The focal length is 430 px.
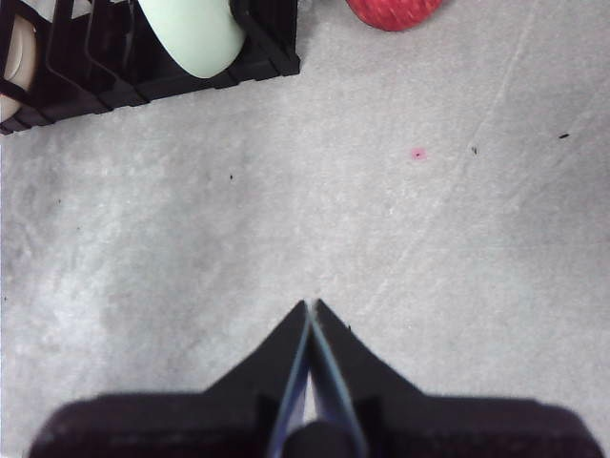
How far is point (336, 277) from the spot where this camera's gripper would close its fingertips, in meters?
0.18

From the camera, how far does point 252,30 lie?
30.8 centimetres

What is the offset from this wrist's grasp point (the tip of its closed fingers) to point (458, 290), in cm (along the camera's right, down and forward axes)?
(9.5, 1.5, 14.5)

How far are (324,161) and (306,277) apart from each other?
3.59 inches

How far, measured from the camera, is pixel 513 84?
28.8 cm

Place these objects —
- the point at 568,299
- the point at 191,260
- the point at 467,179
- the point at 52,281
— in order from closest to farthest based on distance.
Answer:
1. the point at 568,299
2. the point at 467,179
3. the point at 191,260
4. the point at 52,281

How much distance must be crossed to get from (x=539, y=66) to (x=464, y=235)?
12.1 cm

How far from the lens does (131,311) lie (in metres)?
0.39

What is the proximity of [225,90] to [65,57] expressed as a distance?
152mm

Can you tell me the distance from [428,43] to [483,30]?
38mm

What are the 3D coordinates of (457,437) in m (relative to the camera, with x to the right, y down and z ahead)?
(0.018, 0.026, 0.053)

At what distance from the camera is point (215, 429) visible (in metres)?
0.05

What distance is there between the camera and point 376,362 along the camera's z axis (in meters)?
0.09

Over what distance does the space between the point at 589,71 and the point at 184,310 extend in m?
0.34

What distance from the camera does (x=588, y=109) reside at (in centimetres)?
26.7

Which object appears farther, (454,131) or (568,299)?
(454,131)

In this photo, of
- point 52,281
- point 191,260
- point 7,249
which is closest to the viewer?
point 191,260

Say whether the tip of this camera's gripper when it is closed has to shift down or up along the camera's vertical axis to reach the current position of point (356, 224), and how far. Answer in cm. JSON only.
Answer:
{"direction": "up", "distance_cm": 2.8}

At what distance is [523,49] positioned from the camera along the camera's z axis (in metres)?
0.29

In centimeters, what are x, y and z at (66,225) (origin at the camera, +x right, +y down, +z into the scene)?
(-25.4, -0.2, 44.5)

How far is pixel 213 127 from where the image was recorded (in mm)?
390

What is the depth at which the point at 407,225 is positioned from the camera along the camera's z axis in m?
0.30

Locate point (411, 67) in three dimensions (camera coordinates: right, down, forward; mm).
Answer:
(73, -119, 321)

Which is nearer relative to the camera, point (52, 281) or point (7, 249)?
point (52, 281)

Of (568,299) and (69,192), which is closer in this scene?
(568,299)

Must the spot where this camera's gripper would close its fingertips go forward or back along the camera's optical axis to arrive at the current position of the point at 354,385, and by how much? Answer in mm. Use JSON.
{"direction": "back", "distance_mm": 52}

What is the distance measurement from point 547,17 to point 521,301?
0.621 feet
